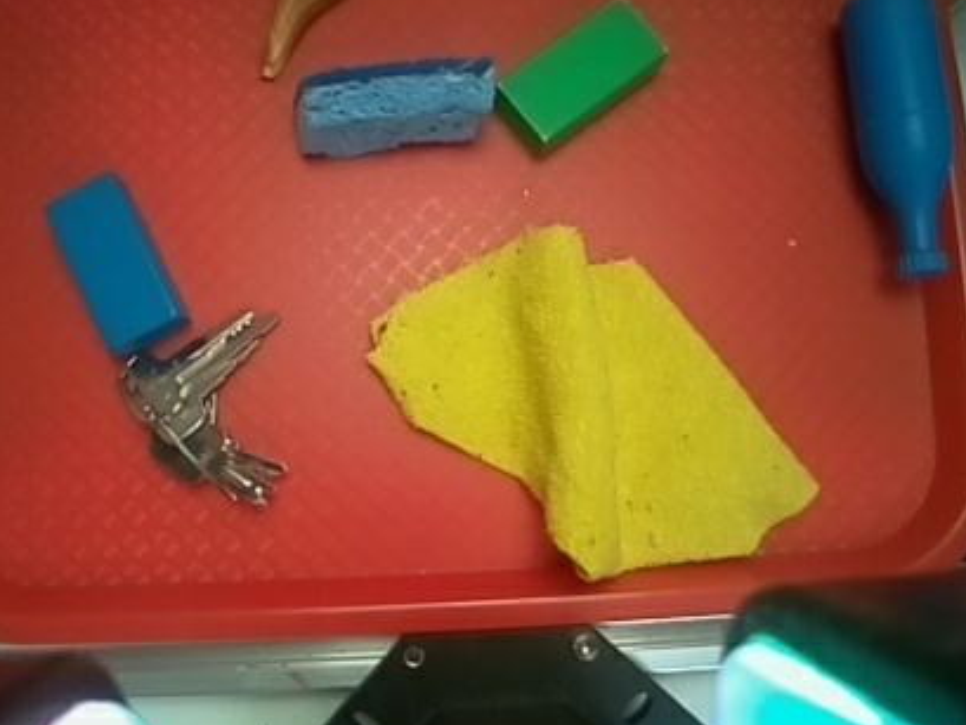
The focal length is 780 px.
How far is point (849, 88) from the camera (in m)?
0.297
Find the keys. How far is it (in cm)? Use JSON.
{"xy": [199, 405], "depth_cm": 27.8}
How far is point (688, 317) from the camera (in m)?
0.290
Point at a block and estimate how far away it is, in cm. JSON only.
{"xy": [116, 263], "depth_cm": 27.6}
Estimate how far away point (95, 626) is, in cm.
26.6
